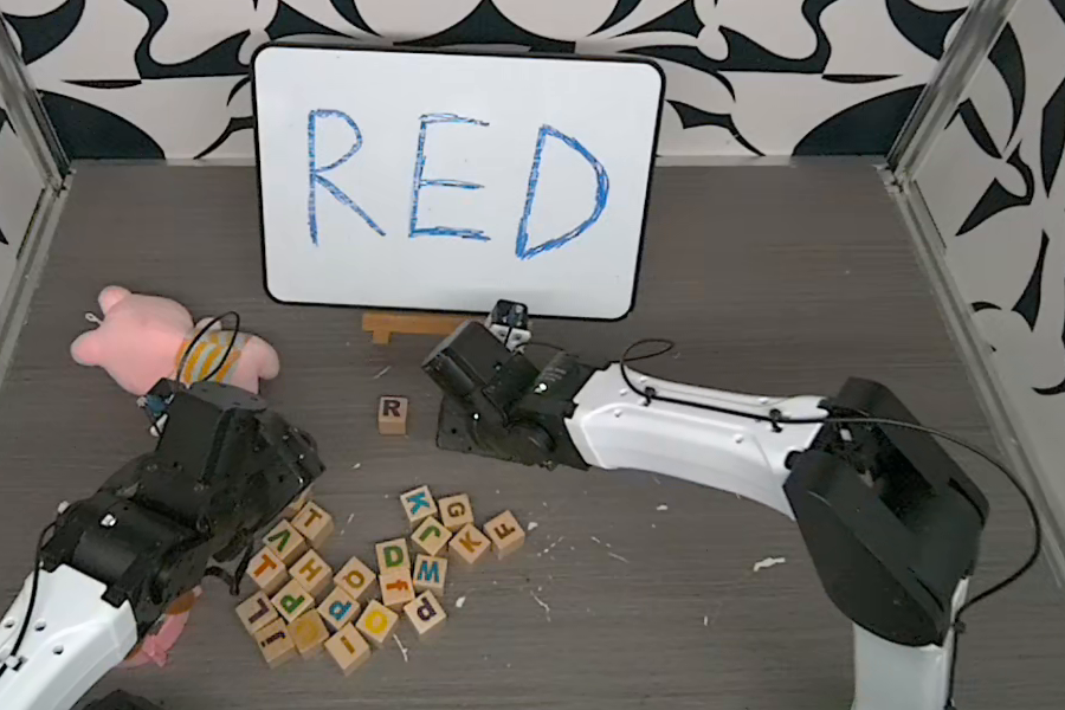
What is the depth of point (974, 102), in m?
1.14
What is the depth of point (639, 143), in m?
0.92
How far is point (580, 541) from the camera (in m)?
0.90
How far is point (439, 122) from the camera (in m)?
0.92
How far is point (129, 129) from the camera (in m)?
1.22
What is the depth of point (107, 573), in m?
0.53
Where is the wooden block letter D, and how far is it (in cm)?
(394, 557), 86.2 cm
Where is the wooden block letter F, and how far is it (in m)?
(504, 530), 0.878 m
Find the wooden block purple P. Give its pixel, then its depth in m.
(424, 612), 0.830 m
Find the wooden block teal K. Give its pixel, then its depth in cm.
(418, 502), 89.9 cm
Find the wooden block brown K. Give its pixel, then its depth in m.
(470, 542), 0.872 m
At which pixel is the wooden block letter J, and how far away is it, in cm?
(430, 536), 87.6 cm
